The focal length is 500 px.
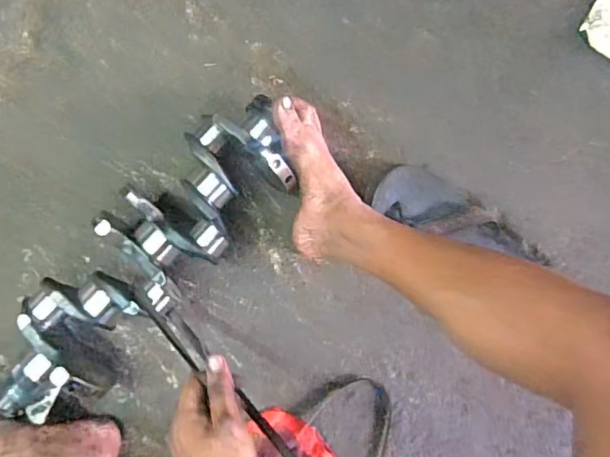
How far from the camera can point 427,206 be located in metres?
0.755

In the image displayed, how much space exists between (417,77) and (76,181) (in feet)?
1.863

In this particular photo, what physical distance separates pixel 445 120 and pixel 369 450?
1.640ft

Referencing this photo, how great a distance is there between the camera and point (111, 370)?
70.4 cm

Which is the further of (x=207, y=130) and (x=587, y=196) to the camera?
(x=587, y=196)

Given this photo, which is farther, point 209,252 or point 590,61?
point 590,61

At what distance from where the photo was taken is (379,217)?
64.7 cm

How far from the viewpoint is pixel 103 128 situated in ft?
2.550

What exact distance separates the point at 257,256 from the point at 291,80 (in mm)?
284

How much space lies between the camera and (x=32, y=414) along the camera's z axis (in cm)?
64.3

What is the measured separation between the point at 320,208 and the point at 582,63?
0.504 meters

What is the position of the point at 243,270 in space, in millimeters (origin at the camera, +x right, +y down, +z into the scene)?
(-92, 57, 745)

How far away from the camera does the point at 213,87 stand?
784 millimetres

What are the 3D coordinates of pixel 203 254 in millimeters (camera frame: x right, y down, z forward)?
(-134, 31, 657)

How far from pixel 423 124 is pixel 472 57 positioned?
0.470 ft

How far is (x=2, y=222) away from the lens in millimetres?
745

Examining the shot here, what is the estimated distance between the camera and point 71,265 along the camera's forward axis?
2.410 feet

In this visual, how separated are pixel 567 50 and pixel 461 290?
50.9cm

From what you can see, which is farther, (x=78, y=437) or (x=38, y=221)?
(x=38, y=221)

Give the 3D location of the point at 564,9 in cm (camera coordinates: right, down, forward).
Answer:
(42.7, -36.6, 82.0)

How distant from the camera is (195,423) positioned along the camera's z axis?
436 millimetres
